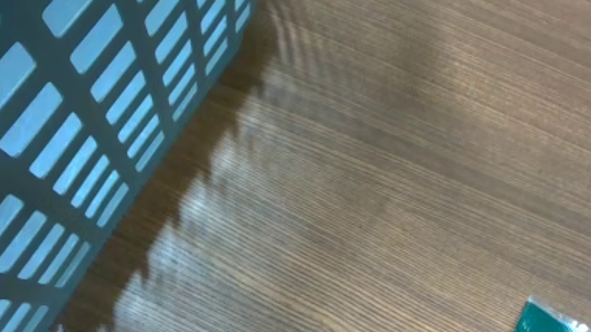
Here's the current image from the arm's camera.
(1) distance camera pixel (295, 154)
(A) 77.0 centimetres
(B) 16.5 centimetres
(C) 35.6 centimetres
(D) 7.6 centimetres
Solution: C
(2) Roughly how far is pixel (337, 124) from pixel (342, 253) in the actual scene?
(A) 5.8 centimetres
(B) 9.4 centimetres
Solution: B
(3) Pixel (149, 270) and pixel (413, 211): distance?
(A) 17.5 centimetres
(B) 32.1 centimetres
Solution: A
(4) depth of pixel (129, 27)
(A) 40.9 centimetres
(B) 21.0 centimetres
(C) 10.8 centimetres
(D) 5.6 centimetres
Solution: B
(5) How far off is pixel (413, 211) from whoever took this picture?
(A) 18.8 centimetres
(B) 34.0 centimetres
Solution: B
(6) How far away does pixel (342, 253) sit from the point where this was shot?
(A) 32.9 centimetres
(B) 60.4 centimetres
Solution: A
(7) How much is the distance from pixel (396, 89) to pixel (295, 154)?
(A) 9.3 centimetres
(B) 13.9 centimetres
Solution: A
